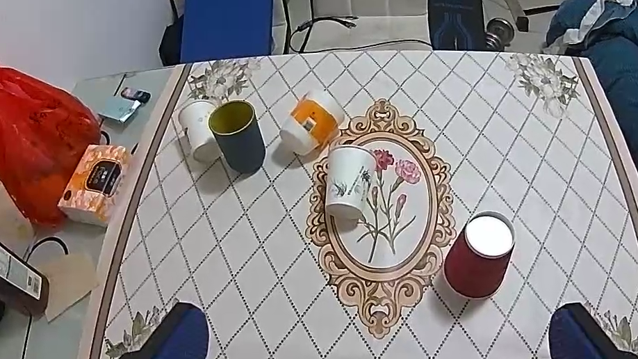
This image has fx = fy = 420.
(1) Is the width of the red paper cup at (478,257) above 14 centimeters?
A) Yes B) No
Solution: B
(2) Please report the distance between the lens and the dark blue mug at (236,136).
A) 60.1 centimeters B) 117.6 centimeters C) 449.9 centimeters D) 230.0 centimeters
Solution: A
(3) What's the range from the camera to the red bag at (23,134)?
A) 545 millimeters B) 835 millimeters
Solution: A
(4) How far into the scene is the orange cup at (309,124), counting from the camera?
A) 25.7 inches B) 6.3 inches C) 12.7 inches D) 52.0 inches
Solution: A
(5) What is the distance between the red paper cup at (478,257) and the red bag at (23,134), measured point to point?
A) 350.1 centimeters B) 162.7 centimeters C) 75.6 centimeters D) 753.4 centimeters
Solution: C
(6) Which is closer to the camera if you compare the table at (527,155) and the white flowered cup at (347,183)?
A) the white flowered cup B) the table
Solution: A
